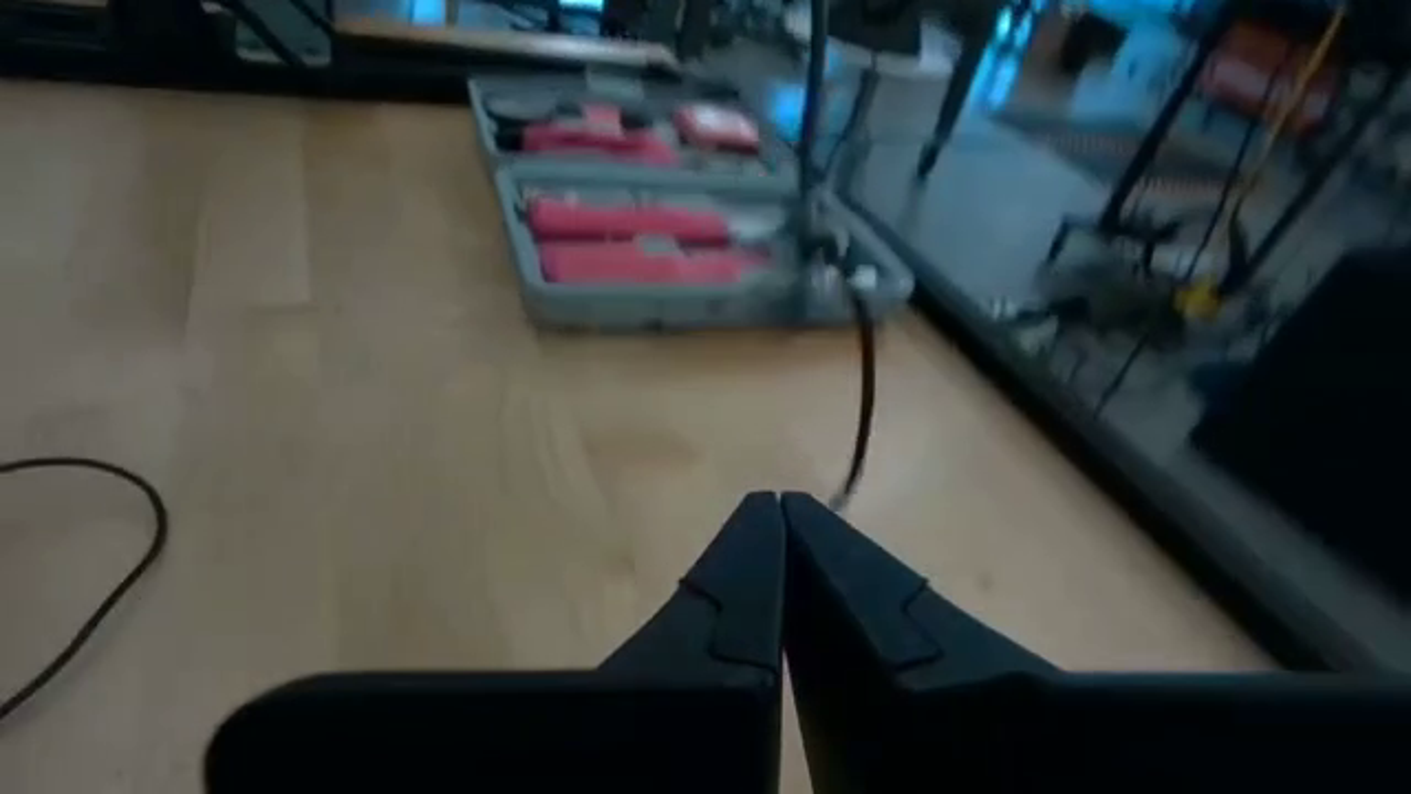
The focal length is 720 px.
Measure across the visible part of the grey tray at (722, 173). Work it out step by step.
True span ≈ 20.7 cm
Edges: (474, 114), (781, 142)
Span in pixels = √((781 - 474)² + (142 - 114)²) = 308 px
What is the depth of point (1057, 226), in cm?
279.2
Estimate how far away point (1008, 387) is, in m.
0.358
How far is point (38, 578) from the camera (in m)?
0.190
